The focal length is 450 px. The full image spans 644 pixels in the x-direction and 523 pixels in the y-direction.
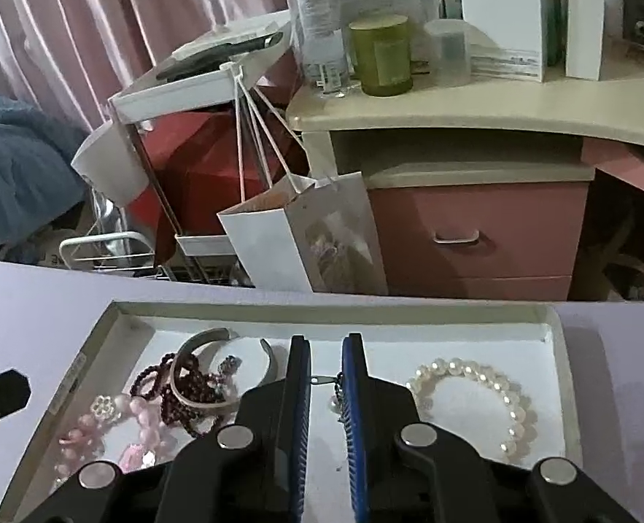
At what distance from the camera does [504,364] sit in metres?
0.23

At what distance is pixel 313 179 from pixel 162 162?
23.9 cm

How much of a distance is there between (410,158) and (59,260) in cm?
84.5

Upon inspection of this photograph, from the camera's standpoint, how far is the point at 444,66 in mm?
545

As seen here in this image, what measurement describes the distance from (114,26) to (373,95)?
0.63 meters

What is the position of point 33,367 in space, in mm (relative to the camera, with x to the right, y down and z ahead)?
(-236, 91, 308)

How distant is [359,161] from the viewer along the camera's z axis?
59.7cm

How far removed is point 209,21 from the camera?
837 mm

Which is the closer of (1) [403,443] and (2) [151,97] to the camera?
(1) [403,443]

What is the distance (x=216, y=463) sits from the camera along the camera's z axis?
0.225 feet

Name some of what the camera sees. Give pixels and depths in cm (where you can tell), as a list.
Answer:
- thin silver chain (337, 397)
- paper bag (305, 229): 56.0 cm
- cluttered desk (546, 104): 46.7 cm

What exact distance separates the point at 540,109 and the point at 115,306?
48.6 centimetres

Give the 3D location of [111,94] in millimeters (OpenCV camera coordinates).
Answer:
(-505, -393, 942)

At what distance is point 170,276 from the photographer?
0.79m

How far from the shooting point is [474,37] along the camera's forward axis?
0.51m

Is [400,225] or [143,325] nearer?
[143,325]

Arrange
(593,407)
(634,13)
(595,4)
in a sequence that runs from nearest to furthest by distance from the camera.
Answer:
(593,407)
(595,4)
(634,13)

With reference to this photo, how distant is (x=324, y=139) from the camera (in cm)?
54.3
